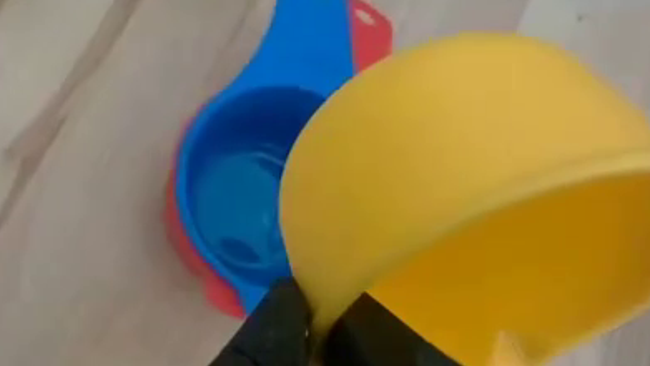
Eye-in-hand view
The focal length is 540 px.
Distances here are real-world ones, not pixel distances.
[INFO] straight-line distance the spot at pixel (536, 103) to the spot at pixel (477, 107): 0.9 cm
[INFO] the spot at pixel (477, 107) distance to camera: 9.3 cm
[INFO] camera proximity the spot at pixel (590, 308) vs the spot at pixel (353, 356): the spot at pixel (353, 356)
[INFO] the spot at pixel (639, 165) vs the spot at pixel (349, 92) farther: the spot at pixel (349, 92)
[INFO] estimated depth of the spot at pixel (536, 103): 9.4 cm
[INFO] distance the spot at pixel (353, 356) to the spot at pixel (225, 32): 21.4 cm
